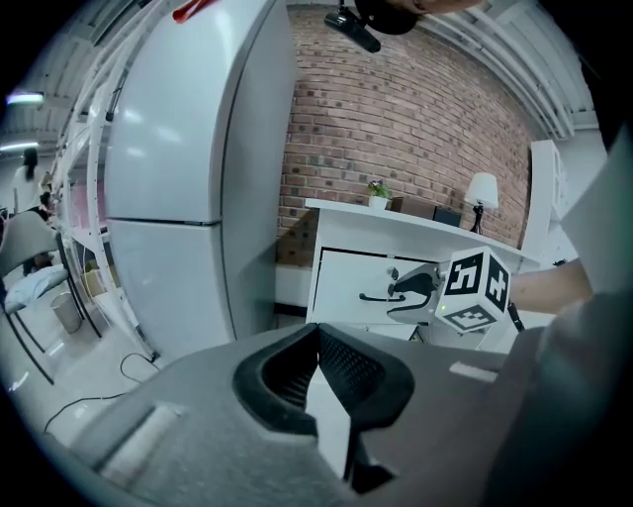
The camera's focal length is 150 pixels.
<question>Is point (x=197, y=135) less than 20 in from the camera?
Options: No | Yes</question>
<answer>Yes</answer>
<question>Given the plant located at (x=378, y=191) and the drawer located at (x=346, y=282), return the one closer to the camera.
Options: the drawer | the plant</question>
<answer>the drawer</answer>
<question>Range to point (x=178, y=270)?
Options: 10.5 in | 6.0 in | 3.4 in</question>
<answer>10.5 in</answer>
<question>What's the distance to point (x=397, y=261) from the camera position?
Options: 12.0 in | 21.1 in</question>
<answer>12.0 in</answer>
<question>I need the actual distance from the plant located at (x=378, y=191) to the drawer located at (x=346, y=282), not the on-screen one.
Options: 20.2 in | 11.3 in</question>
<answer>20.2 in</answer>
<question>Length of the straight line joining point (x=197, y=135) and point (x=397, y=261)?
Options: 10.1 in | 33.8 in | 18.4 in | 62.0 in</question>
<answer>18.4 in</answer>
